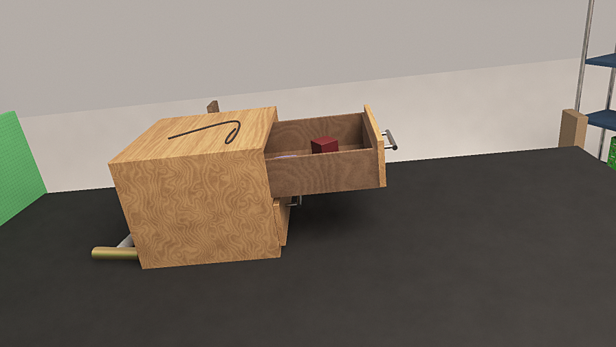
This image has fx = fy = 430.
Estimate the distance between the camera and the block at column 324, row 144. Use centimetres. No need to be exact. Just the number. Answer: 93
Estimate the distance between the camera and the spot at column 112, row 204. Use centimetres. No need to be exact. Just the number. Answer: 118
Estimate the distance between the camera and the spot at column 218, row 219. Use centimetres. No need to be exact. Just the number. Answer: 82
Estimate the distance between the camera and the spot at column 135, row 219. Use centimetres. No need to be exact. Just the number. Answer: 82
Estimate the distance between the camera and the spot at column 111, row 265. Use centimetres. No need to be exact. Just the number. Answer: 90
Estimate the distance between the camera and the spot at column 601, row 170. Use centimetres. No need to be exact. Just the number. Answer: 103
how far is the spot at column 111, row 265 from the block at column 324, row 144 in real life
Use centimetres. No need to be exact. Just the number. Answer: 52
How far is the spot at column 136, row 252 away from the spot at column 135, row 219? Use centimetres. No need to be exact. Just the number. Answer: 10
